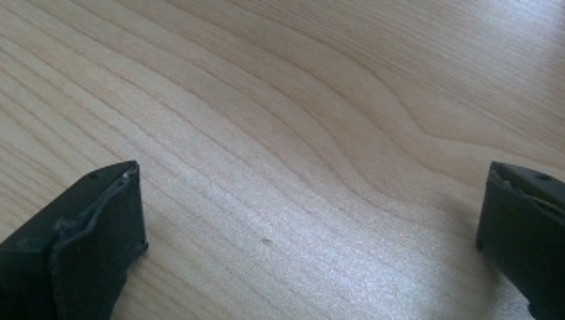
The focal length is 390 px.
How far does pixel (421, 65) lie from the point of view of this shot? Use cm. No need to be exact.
Depth: 13 cm.
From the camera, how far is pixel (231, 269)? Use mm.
Maybe 97 mm.
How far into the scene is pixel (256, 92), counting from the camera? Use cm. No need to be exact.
Around 12 cm.
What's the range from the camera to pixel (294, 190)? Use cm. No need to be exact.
Close to 11 cm.
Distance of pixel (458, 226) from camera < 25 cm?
Yes.
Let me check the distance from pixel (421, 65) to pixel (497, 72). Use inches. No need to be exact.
Approximately 1 in.
